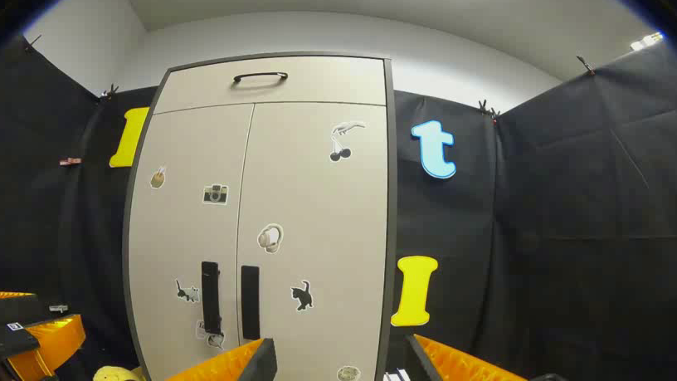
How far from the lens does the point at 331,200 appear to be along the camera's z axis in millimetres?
417

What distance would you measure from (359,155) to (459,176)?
0.624 metres

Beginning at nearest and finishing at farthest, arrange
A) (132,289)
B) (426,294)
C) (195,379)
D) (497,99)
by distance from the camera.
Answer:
(195,379)
(132,289)
(426,294)
(497,99)

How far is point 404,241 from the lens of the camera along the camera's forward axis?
83.4 cm

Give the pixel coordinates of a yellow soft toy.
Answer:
[114,377]

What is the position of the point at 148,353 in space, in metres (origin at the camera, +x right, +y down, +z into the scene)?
(-0.473, 0.408, 0.325)

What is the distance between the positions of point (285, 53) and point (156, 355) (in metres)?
0.864

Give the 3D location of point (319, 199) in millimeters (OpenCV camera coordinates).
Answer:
(-31, 17, 417)

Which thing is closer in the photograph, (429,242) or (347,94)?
(347,94)

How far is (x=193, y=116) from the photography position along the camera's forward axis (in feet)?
1.490

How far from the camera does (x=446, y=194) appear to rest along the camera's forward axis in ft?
2.861

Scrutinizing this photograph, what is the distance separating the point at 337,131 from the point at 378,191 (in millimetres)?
143

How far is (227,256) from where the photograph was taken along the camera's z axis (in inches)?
15.40

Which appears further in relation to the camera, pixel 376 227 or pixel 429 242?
pixel 429 242

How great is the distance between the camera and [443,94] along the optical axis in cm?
110.6

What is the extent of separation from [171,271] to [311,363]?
1.111 feet

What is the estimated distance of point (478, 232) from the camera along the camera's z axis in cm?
82.7

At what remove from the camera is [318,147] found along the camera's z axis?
437 millimetres
